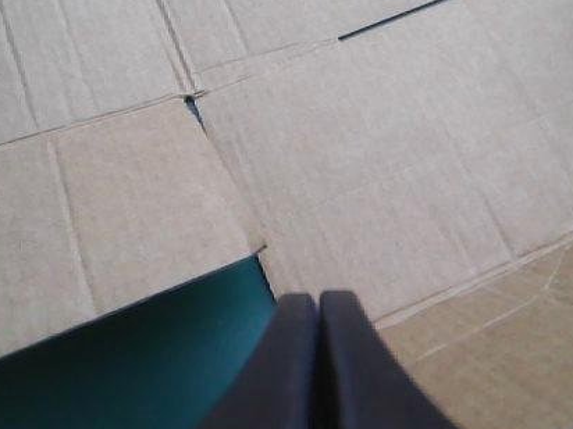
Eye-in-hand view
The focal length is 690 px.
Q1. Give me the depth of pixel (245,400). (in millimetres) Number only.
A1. 84

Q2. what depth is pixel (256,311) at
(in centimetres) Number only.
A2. 23.4

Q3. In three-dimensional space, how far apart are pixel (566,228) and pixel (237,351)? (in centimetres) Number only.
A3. 12.0

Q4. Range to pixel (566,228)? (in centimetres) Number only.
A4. 23.6

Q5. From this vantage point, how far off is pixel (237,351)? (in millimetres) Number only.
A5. 231

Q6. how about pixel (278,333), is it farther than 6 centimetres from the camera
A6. Yes

